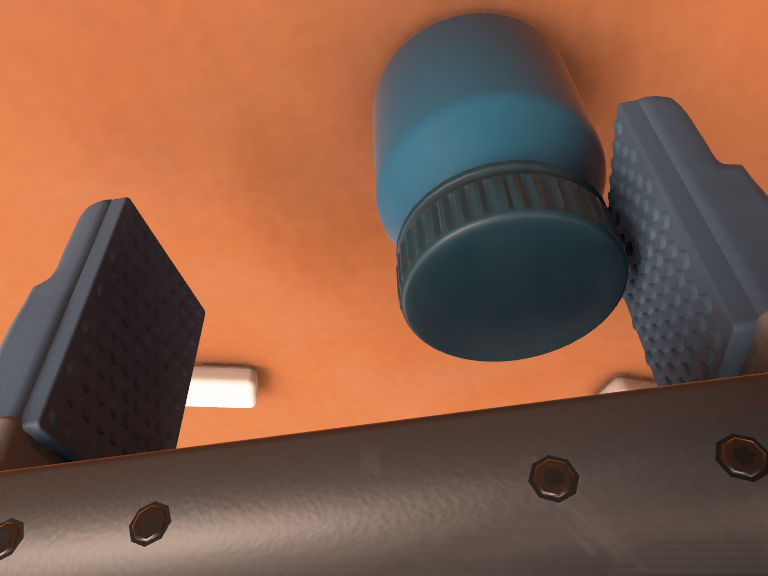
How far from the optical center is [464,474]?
63 millimetres

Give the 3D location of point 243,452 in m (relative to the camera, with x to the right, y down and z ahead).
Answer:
(-0.016, 0.019, 0.070)

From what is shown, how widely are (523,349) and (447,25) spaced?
0.071m

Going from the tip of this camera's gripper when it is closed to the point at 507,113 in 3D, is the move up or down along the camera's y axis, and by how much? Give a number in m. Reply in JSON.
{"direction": "up", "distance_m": 0.017}

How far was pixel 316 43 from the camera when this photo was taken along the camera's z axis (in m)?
0.141

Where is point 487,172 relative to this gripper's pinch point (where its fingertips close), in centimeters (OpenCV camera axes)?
(1.8, -0.6, -2.7)

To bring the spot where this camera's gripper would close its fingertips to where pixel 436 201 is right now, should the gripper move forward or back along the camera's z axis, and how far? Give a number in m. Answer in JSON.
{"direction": "back", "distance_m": 0.026}

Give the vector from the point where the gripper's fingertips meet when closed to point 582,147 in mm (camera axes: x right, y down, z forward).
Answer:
(38, -12, -17)

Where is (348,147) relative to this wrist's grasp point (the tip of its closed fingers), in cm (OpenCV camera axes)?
(-0.9, -2.3, 3.1)

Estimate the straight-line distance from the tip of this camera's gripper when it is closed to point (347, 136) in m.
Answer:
0.039

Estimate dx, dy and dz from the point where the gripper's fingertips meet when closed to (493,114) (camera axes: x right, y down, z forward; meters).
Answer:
(0.020, -0.017, -0.021)

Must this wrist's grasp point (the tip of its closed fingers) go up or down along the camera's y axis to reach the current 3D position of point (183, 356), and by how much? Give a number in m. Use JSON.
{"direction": "down", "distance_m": 0.029}

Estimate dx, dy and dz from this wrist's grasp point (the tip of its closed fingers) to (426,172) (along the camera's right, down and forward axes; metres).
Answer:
(0.009, -0.007, -0.018)

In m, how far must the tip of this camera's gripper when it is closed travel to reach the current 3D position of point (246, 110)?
0.050

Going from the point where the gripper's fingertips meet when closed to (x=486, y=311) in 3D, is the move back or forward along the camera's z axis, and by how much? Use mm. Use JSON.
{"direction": "back", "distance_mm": 19}

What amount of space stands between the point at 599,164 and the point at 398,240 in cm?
4.2

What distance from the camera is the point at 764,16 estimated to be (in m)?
0.139

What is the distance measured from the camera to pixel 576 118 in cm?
11.4

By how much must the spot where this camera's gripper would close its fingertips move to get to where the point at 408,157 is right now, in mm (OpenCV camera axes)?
(5, -11, -15)

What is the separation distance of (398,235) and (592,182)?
38mm
